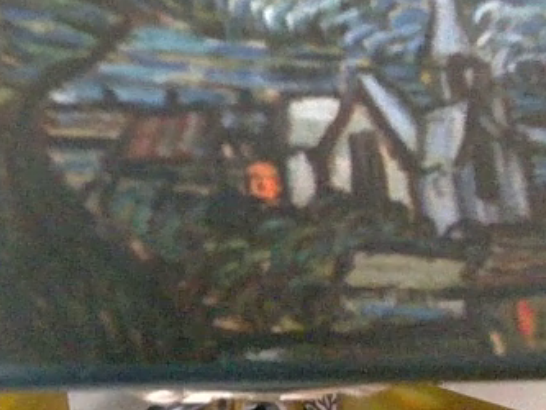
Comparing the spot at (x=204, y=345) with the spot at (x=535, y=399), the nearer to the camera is the spot at (x=204, y=345).
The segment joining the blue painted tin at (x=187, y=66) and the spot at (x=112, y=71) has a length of six millimetres.
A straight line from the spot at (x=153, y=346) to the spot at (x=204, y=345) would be four millimetres long.
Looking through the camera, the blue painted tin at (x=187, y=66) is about forty-six millimetres away.
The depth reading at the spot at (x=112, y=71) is forty-five millimetres.
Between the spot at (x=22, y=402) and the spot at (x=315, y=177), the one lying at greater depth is the spot at (x=22, y=402).
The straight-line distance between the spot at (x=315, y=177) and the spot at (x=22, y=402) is fifty-four millimetres.
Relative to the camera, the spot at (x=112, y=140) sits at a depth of forty-six millimetres.
